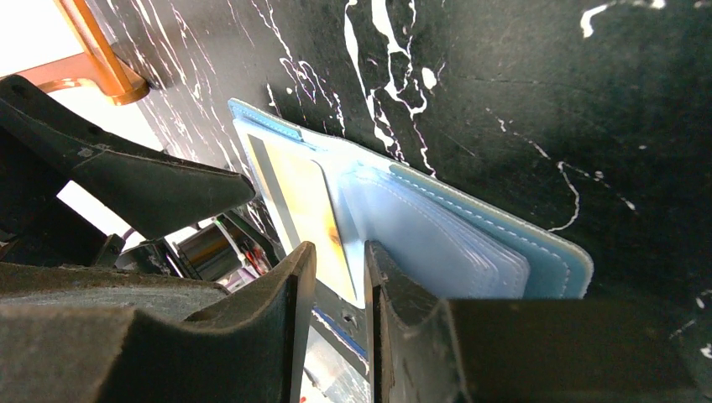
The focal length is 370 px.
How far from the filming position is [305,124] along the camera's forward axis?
0.15 metres

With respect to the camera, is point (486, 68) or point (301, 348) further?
point (301, 348)

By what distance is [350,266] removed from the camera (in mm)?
164

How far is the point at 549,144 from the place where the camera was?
0.228 ft

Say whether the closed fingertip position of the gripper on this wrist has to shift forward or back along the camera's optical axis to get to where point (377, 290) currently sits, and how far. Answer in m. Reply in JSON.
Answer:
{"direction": "back", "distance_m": 0.054}

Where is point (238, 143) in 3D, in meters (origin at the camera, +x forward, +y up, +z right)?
(0.232, 0.040, -0.075)

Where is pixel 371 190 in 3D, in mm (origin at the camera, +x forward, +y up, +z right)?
(118, 5, 5)

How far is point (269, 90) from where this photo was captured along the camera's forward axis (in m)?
0.15

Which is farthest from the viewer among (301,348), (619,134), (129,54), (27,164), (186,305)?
(129,54)

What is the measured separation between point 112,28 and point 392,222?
408mm

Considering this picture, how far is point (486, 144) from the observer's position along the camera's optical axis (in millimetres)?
81

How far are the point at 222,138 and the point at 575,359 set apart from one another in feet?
0.86

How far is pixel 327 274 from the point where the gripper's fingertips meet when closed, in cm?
4.8

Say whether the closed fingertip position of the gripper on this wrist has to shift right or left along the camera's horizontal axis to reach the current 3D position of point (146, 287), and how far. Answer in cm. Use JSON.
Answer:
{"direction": "left", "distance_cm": 6.8}

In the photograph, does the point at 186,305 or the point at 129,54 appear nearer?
the point at 186,305

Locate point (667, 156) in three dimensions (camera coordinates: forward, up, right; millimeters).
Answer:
(55, 7, 48)

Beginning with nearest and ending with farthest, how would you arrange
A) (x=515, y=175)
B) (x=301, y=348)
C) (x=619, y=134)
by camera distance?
1. (x=619, y=134)
2. (x=515, y=175)
3. (x=301, y=348)

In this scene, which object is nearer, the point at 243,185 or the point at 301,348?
the point at 301,348

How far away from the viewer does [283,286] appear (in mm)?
92

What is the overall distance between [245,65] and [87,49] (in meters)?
0.43

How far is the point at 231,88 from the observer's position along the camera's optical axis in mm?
188

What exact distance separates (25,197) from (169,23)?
12.1 centimetres

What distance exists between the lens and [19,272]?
0.12m

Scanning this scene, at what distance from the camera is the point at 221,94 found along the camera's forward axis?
0.678 ft

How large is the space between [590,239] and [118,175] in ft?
0.65

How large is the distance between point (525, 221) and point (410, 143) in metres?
0.04

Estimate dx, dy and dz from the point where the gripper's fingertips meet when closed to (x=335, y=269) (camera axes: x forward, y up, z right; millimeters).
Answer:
(29, -14, -3)
